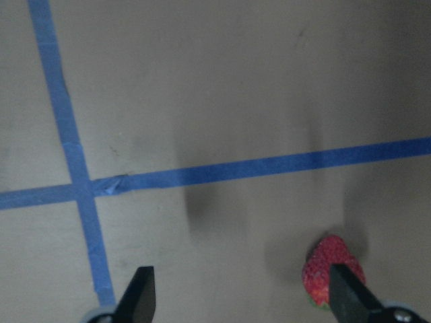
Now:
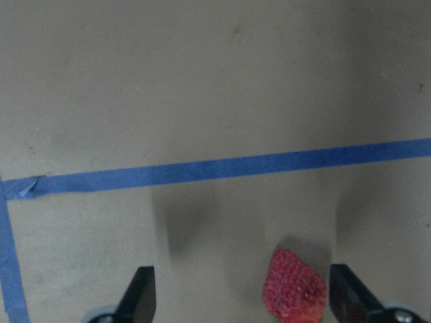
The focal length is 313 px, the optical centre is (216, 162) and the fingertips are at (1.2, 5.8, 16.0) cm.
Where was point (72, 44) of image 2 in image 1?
[149, 55]
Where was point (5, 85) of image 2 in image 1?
[92, 96]
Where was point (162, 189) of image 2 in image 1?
[232, 184]
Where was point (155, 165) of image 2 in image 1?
[224, 162]
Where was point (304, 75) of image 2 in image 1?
[365, 73]
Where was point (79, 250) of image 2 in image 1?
[157, 239]
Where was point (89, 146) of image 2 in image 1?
[165, 147]
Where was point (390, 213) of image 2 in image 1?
out of view
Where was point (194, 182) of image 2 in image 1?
[260, 176]
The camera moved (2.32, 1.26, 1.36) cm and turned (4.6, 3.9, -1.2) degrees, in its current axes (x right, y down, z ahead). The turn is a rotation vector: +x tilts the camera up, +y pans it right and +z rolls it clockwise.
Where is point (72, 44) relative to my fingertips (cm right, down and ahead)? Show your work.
In image 1: (149, 55)
Lens distortion: small
Corrected for the turn = (149, 55) rotated by (-4.6, -3.9, 1.2) degrees = (130, 79)
Parallax in x = 130 − 72 = 58 px
Pixels from centre = 130 − 216 = -86 px
Depth = (focal length × move right − pixels from centre × move ahead) ÷ parallax = (313 × 2.32 − (-86) × 1.36) ÷ 58 = (726.16 − (-116.96)) ÷ 58 = 843.12 ÷ 58 = 14.5 cm
Right of the camera = (x − centre x) × depth ÷ focal length = (72 − 216) × 14.5 ÷ 313 = -6.7 cm
Down from the camera = (y − centre y) × depth ÷ focal length = (44 − 162) × 14.5 ÷ 313 = -5.5 cm
From the fingertips = (right, down, depth) − fingertips = (-6.7, -5.5, 14.5) − (1.2, 5.8, 16.0) = (-7.9, -11.3, -1.5) cm
Would the fingertips close on that exact spot? no
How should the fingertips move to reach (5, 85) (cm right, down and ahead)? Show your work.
In image 1: (92, 96)
Lens distortion: small
Corrected for the turn = (92, 96) rotated by (-4.6, -3.9, 1.2) degrees = (70, 117)
Parallax in x = 70 − 5 = 65 px
Pixels from centre = 70 − 216 = -146 px
Depth = (focal length × move right − pixels from centre × move ahead) ÷ parallax = (313 × 2.32 − (-146) × 1.36) ÷ 65 = (726.16 − (-198.56)) ÷ 65 = 924.72 ÷ 65 = 14.2 cm
Right of the camera = (x − centre x) × depth ÷ focal length = (5 − 216) × 14.2 ÷ 313 = -9.6 cm
Down from the camera = (y − centre y) × depth ÷ focal length = (85 − 162) × 14.2 ÷ 313 = -3.5 cm
From the fingertips = (right, down, depth) − fingertips = (-9.6, -3.5, 14.2) − (1.2, 5.8, 16.0) = (-10.8, -9.3, -1.8) cm
Would the fingertips close on that exact spot? no
